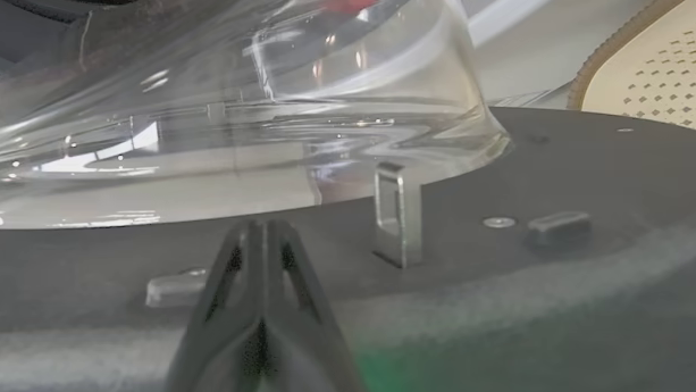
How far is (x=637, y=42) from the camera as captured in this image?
38.0 cm

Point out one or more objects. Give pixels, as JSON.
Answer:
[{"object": "small metal latch hook", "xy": [395, 214]}]

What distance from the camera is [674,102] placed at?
1.388 ft

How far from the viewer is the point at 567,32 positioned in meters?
0.40

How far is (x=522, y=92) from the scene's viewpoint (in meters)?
0.49

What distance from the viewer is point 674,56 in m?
0.38
